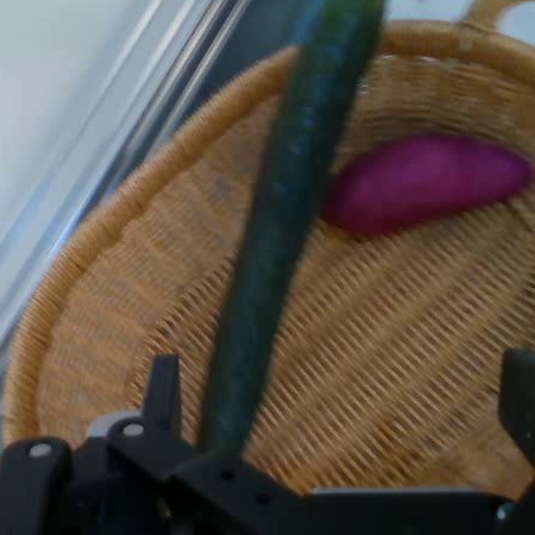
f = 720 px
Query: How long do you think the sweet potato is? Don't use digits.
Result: Eleven centimetres
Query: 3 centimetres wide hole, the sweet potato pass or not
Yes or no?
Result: No
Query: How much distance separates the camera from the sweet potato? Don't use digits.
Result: Thirty-nine centimetres
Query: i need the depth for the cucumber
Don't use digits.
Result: Thirty-nine centimetres
